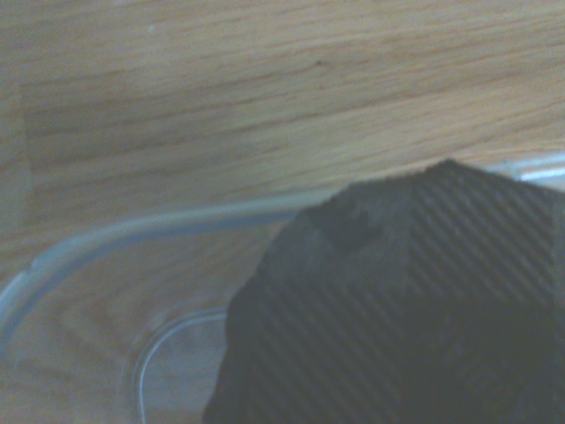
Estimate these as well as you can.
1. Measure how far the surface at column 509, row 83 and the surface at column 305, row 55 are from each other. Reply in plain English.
The distance is about 7.9 centimeters.
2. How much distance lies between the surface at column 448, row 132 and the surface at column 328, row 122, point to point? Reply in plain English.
It's about 4.5 centimeters.
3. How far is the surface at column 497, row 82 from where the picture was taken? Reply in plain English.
Roughly 20.6 centimeters from the viewpoint.
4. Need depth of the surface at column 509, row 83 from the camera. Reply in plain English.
It's 20.6 centimeters away.
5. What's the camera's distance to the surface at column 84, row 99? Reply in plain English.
Maybe 19.3 centimeters.
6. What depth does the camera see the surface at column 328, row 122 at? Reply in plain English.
Close to 19.9 centimeters.
